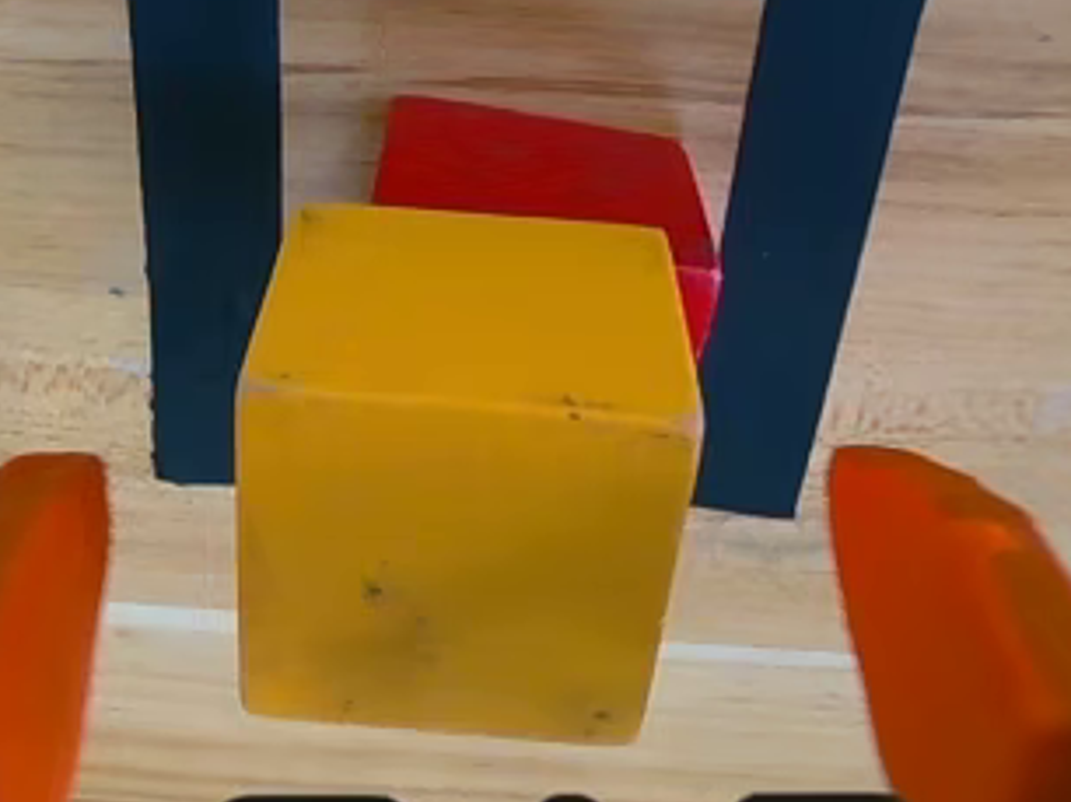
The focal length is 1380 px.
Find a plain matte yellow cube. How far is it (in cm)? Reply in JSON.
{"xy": [467, 393], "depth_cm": 11.8}
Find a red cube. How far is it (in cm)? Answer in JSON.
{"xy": [460, 155], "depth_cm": 17.5}
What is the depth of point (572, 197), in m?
0.170
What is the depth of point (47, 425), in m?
0.216
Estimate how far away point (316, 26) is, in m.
0.179
